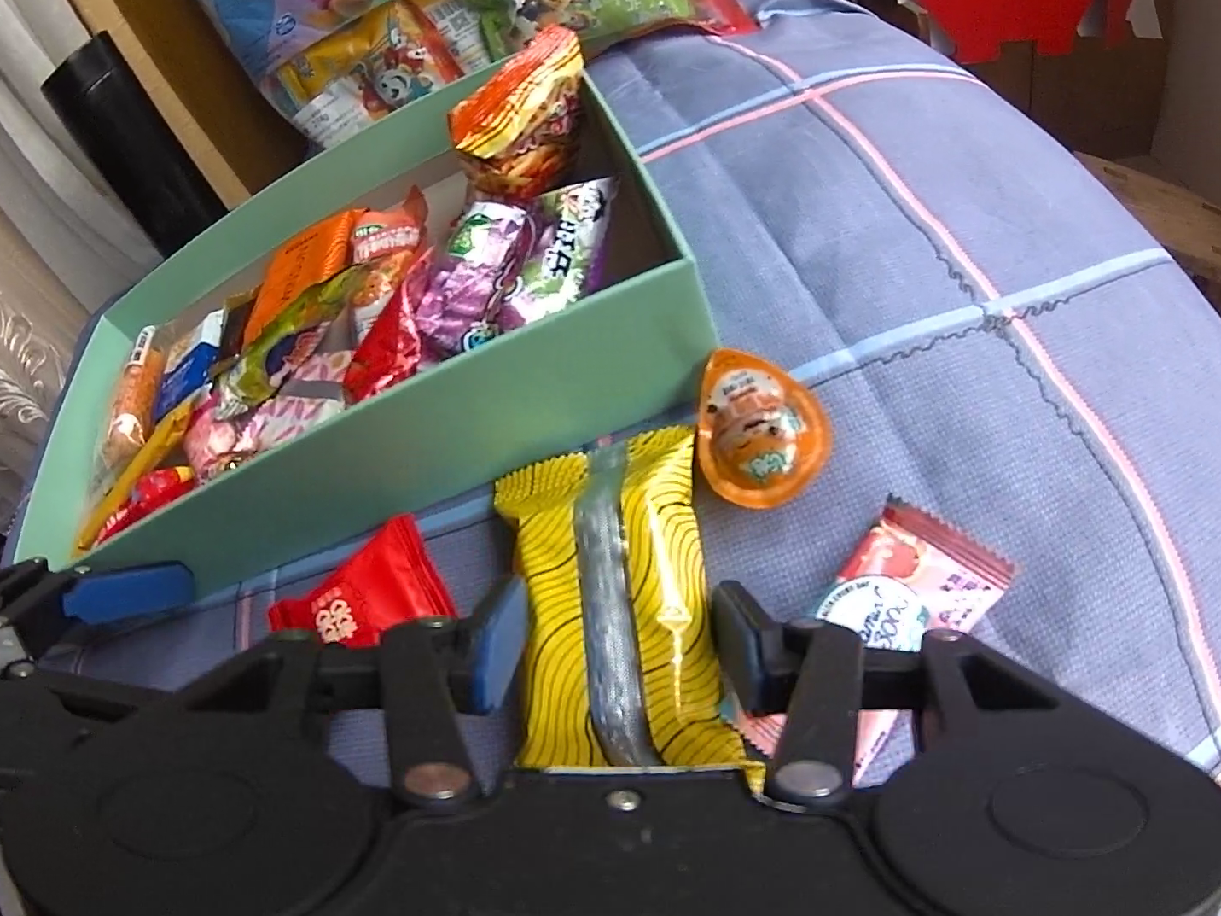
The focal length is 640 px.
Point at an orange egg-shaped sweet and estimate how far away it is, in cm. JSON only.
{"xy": [759, 433], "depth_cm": 17.4}
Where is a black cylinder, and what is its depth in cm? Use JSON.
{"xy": [128, 125], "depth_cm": 29.4}
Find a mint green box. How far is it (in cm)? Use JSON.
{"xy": [427, 433], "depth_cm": 18.8}
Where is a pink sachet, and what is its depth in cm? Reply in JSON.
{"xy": [913, 595], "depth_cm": 13.8}
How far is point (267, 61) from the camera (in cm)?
33.2
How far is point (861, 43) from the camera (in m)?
0.327
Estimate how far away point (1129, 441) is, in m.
0.149
